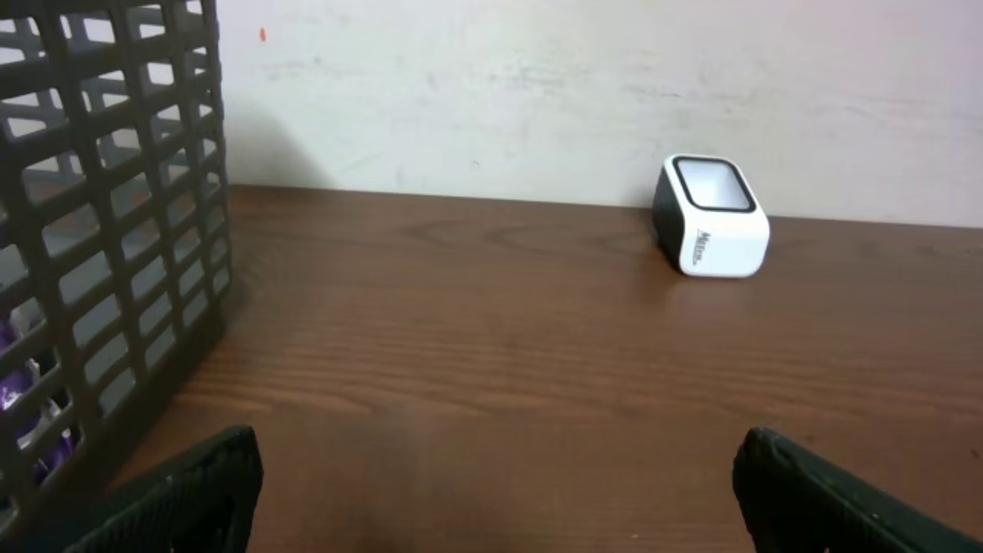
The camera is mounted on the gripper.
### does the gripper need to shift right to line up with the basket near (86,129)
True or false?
false

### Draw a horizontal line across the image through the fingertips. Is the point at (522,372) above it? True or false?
true

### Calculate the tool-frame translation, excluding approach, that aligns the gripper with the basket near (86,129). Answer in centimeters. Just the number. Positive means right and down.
[-16, -4]

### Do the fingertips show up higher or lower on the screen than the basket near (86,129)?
lower

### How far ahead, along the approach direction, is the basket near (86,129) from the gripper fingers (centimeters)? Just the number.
13

